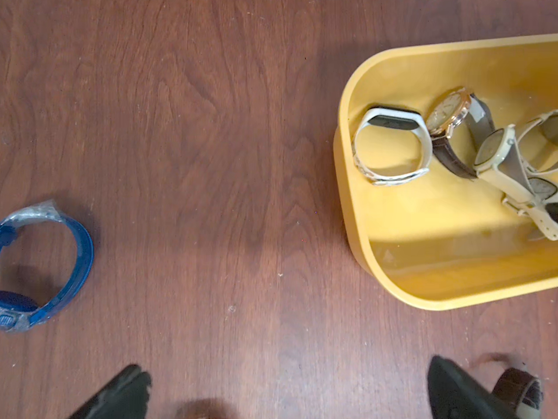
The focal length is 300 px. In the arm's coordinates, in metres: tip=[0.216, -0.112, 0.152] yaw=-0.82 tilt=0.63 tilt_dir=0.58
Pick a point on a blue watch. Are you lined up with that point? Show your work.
Blue watch: pixel (3, 309)
Going straight down, the gripper lands at: (270, 296)
Offset right in the image ≈ -0.167 m
Offset up in the image ≈ 0.000 m
Image right, in the arm's axes = (cos(yaw), sin(yaw)) = (cos(-0.82), sin(-0.82)) = (0.682, -0.731)
Image up, in the arm's axes = (-sin(yaw), cos(yaw)) = (0.731, 0.682)
Move = offset right × image right + offset up × image up = -0.167 × (0.682, -0.731) + 0.000 × (0.731, 0.682) = (-0.114, 0.122) m
Goal = tip + move = (0.216, -0.112) + (-0.114, 0.122) = (0.102, 0.010) m
Length of the move = √((-0.114)² + 0.122²) = 0.167 m
Lined up (within 0.02 m)? 0.167 ≥ 0.02, so no
